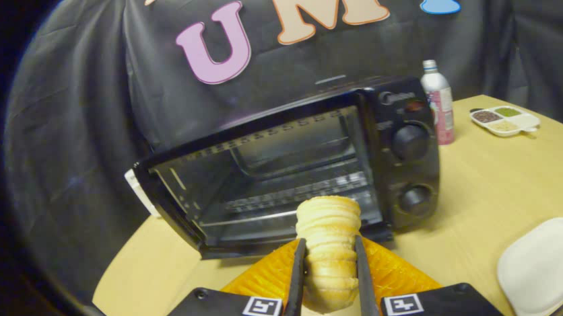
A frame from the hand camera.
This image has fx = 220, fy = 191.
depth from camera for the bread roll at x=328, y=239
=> 125 mm.
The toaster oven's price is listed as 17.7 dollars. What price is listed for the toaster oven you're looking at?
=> 17.7 dollars
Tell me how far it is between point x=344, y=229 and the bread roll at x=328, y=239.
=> 15 mm.
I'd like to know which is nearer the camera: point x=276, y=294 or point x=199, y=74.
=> Point x=276, y=294.
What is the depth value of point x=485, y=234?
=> 159 mm.
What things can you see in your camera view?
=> I can see a black toaster oven, a ridged bread-like item between my gripper fingers, a bottle with a pink lower part, a white divided tray, another white object at the right edge, a light wooden table, and colorful letters on a dark cloth.
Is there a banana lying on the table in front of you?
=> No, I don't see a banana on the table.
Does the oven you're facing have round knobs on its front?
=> Yes, there are round knobs on the right side of its front.
